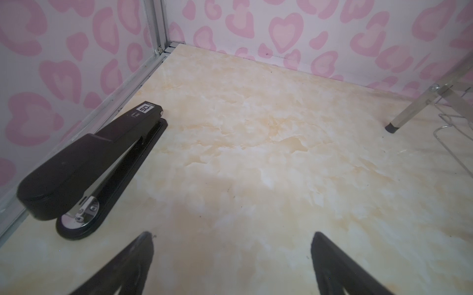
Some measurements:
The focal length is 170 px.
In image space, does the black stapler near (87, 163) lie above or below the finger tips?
above
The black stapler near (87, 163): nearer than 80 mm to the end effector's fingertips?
no
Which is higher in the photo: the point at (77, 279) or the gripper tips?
the gripper tips
